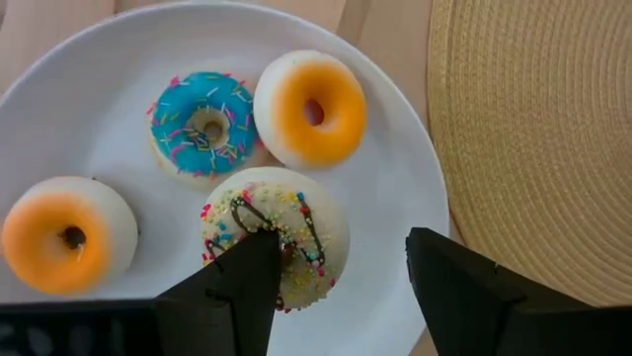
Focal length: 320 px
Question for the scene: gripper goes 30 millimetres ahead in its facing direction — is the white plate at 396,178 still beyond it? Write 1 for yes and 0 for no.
1

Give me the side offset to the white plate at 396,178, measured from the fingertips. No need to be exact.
Close to 3 centimetres to the right.

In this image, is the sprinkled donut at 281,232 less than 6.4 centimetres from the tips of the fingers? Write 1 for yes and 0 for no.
1

